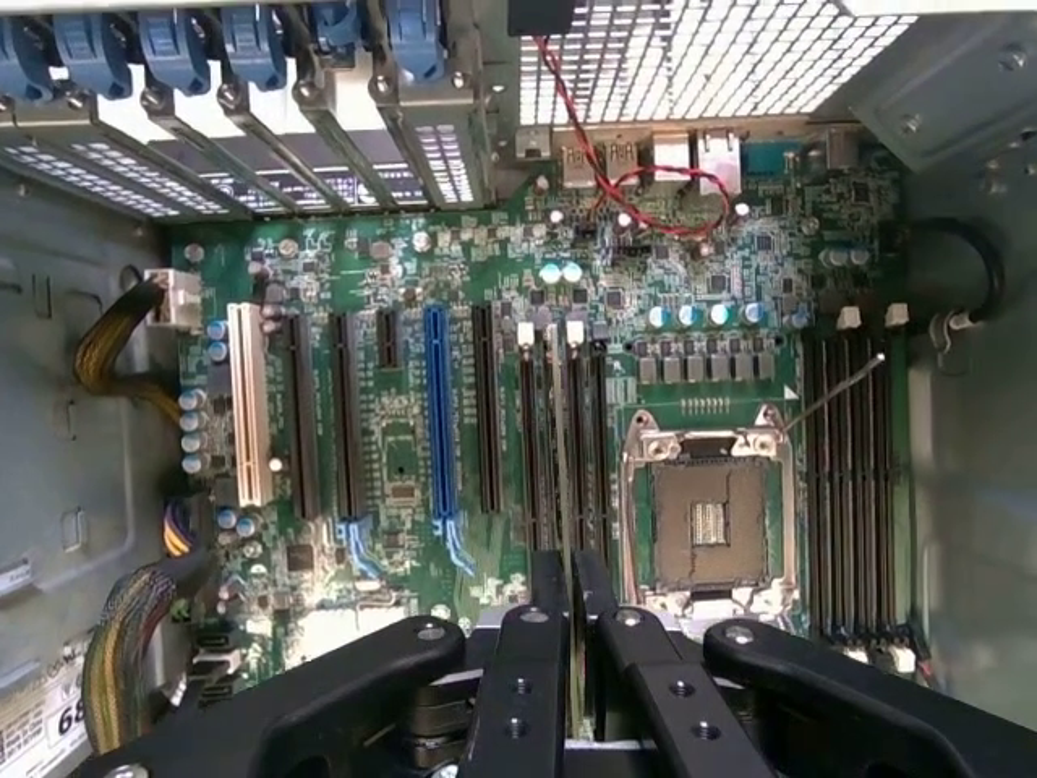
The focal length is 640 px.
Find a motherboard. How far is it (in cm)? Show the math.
Position in the image: (426, 397)
Edge pixels: (181, 441), (904, 378)
Size in the image = √((904 − 181)² + (441 − 378)²) = 726 px
Real size ≈ 32.0 cm
Distance from the camera = focal length × real size / size in the image = 640 × 32.0 / 726 = 28.2 cm
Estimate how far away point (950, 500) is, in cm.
26.1
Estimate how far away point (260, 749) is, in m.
0.074
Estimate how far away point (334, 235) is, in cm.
28.2
